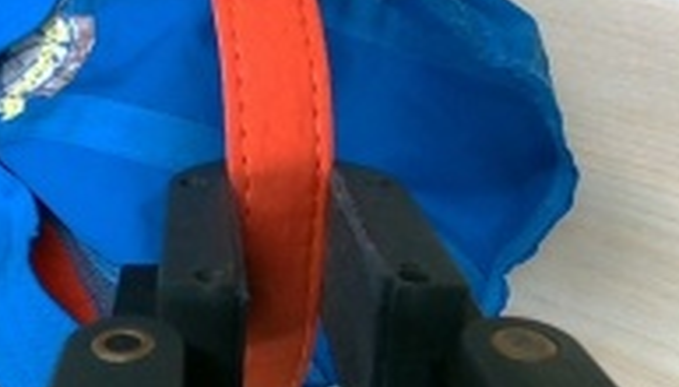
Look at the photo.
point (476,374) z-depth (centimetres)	7
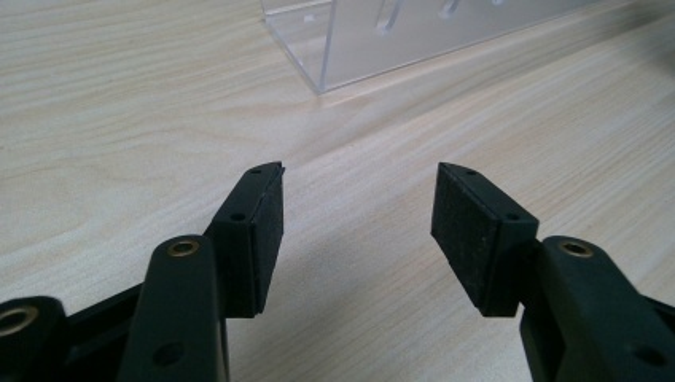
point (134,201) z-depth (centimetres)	13
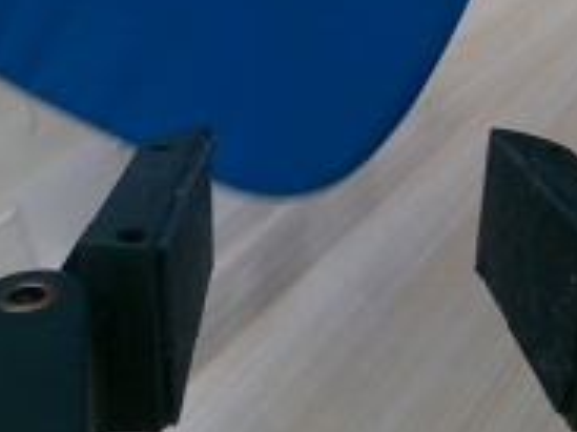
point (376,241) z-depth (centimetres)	24
